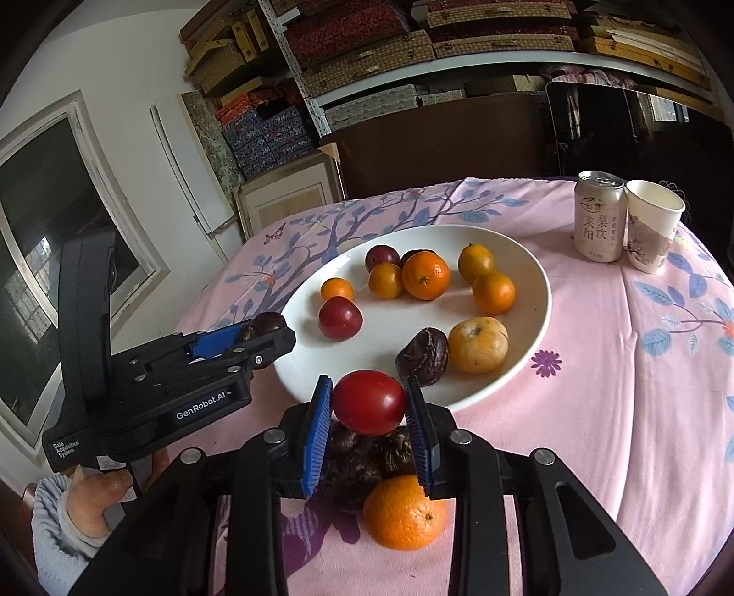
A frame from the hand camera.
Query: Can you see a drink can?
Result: Yes.
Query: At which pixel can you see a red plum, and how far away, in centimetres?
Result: (369, 402), 10.6cm
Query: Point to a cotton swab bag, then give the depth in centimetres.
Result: I can't see the cotton swab bag here.
